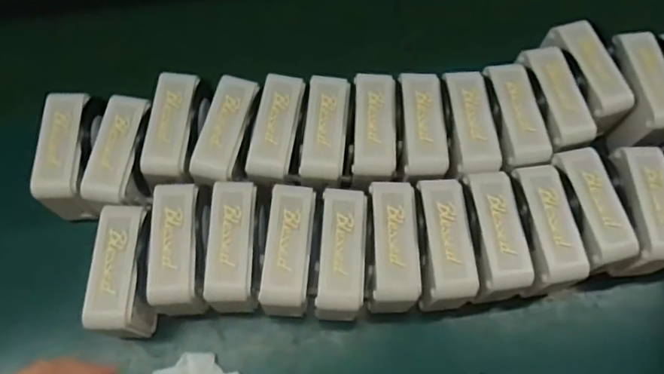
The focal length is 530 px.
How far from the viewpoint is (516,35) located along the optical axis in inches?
30.36

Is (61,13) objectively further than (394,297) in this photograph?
Yes

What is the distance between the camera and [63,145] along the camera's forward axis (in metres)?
0.554

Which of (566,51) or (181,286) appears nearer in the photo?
(181,286)

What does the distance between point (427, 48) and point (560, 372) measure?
1.446 ft

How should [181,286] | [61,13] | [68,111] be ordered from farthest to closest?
[61,13]
[68,111]
[181,286]

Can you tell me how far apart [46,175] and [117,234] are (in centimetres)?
10.1

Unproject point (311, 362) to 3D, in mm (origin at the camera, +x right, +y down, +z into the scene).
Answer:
(-23, 192, 580)

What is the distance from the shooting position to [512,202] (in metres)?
0.539

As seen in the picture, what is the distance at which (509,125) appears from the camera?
1.871 feet

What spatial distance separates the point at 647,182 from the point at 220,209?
1.441 ft

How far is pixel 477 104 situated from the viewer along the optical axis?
0.579 metres

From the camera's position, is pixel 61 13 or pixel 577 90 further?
pixel 61 13

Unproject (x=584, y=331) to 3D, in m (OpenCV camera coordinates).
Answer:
(0.280, 0.160, 0.586)

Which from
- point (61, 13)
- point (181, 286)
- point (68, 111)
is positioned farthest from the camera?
point (61, 13)

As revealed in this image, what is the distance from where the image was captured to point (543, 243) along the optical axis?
20.64 inches

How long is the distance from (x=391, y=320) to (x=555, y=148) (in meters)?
0.261

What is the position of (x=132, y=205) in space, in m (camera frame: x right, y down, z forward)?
(-0.216, 0.020, 0.572)

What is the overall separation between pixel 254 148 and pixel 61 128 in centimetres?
20.5

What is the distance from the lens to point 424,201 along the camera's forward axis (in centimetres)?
54.3

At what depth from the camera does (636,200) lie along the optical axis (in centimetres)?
53.8

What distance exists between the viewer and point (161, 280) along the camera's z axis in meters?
0.513

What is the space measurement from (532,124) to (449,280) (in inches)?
7.77
